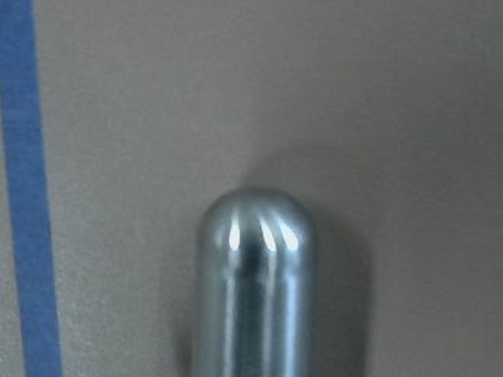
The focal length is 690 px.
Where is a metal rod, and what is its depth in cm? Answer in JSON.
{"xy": [256, 235], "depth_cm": 13.0}
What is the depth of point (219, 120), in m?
0.144
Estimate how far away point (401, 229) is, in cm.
14.1
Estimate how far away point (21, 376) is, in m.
0.171
